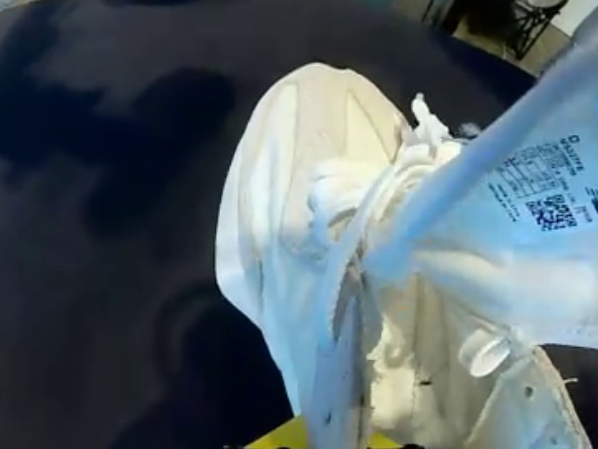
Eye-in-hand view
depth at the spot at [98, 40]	32.7 centimetres.
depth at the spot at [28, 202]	24.4 centimetres.
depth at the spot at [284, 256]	10.9 centimetres.
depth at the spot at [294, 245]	10.6 centimetres.
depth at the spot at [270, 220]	12.2 centimetres.
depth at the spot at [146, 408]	19.1 centimetres.
